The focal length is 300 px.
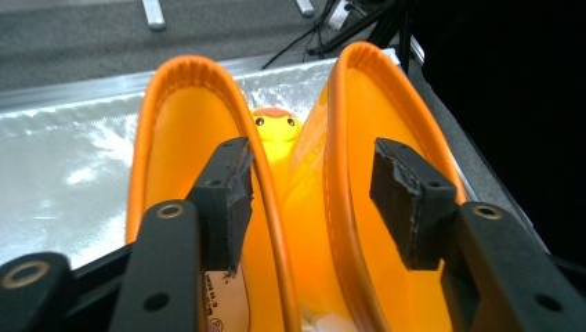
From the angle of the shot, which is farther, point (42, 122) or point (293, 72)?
point (293, 72)

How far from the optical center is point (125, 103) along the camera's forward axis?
28.6 cm

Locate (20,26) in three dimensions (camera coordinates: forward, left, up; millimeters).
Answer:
(1229, 1123, 573)

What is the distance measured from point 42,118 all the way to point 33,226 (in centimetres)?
9.5

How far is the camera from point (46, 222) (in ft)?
0.801

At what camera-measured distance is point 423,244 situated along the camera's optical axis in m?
0.084

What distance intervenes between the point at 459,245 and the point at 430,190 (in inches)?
0.59

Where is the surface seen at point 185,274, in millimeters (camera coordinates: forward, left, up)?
(55, 20, -20)

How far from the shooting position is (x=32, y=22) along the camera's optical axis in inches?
49.11

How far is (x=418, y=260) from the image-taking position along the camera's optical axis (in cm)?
8.6

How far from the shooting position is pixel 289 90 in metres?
0.350

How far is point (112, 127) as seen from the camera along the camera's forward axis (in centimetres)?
28.5

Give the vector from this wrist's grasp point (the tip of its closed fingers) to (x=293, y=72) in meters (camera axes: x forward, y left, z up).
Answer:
(0.234, 0.009, 0.110)

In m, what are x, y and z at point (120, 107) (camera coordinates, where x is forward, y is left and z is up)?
(0.286, 0.165, 0.057)

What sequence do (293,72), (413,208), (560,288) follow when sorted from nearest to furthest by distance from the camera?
(560,288)
(413,208)
(293,72)

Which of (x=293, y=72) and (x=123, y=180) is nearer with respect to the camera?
(x=123, y=180)

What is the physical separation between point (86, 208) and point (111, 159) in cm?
4.7

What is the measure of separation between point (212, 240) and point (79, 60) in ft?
4.972

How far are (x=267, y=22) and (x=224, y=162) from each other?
1528 millimetres

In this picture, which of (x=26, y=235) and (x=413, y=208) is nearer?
(x=413, y=208)

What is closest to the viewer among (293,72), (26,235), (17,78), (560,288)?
(560,288)

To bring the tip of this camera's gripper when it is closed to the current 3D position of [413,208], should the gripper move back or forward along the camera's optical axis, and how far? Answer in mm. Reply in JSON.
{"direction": "back", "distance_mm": 29}

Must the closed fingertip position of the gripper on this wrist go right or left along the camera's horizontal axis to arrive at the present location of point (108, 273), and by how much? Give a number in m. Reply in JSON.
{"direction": "left", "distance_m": 0.052}

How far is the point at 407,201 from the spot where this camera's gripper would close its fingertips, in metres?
0.035

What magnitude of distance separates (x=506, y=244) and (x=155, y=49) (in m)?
1.490

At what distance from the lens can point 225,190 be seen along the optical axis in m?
0.079

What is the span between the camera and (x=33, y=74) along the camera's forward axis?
46.62 inches
